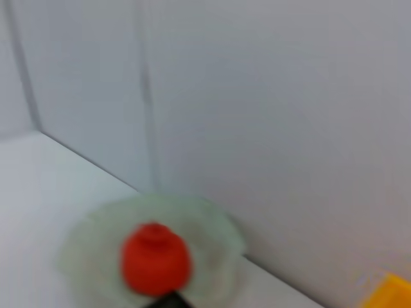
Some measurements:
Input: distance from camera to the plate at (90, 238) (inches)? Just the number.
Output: 19.4
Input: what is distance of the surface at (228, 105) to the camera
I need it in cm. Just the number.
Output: 42.8
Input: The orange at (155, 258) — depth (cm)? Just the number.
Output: 44.1
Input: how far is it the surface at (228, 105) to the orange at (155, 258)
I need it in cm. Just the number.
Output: 19.1
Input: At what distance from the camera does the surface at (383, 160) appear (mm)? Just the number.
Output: 332
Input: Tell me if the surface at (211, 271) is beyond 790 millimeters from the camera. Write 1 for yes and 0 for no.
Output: 0
